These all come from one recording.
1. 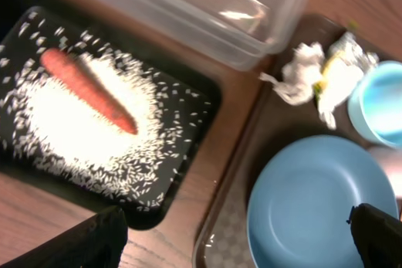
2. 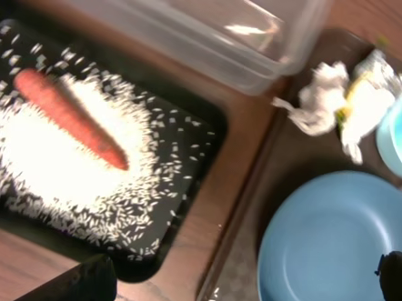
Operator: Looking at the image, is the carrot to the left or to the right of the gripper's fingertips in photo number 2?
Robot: left
